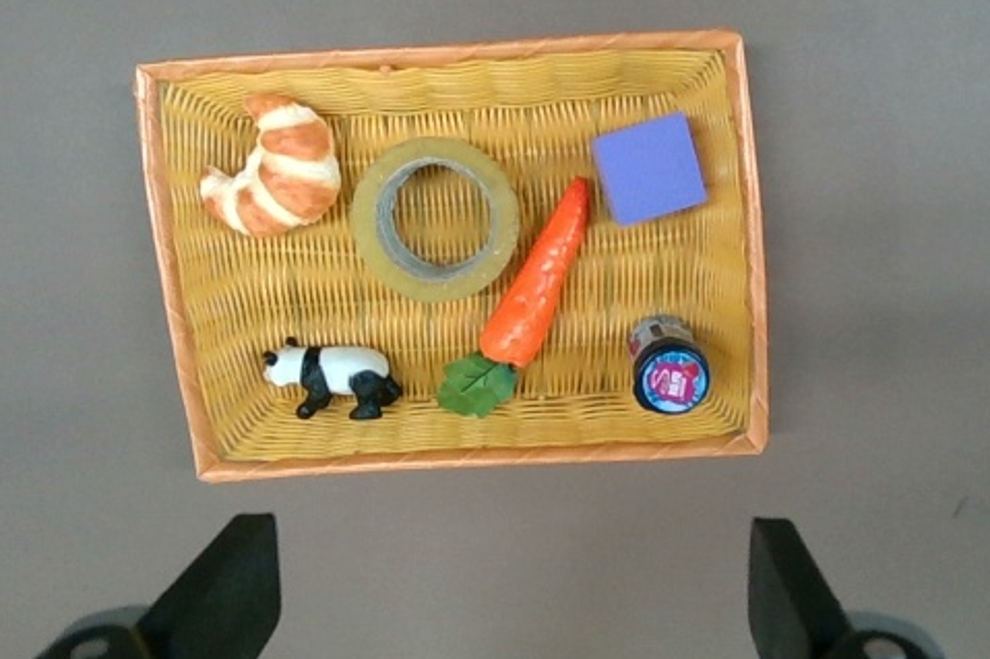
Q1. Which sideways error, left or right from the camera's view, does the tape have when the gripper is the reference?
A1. Left.

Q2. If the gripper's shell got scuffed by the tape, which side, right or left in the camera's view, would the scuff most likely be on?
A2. Left.

